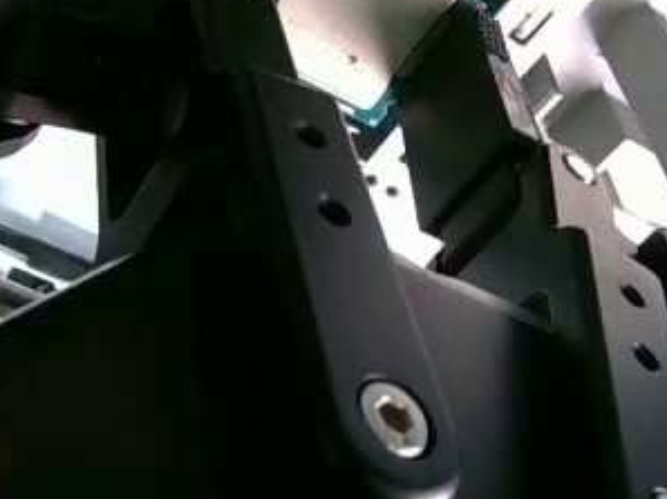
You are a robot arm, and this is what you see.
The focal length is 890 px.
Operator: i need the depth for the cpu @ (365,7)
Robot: 15.0cm
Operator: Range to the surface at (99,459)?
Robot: 6.3cm
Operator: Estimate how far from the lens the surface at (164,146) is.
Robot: 10.9cm
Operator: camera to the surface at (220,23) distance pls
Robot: 10.3cm
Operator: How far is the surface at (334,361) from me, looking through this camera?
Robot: 7.0cm
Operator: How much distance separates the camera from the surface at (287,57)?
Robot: 10.4cm
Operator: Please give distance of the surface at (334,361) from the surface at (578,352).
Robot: 3.6cm
